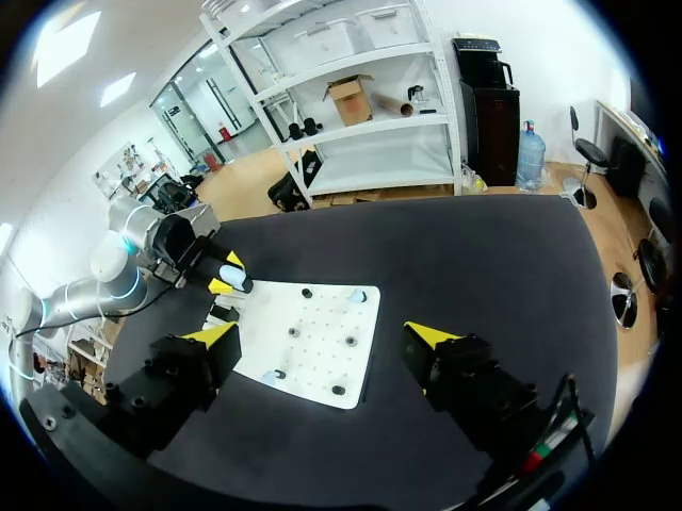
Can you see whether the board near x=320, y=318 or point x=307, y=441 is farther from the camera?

board near x=320, y=318

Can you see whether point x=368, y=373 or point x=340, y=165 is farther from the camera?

point x=340, y=165

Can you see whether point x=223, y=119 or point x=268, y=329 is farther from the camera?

point x=223, y=119

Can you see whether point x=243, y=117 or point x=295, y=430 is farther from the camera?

point x=243, y=117

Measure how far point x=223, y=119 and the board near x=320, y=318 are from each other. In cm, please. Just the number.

421.4

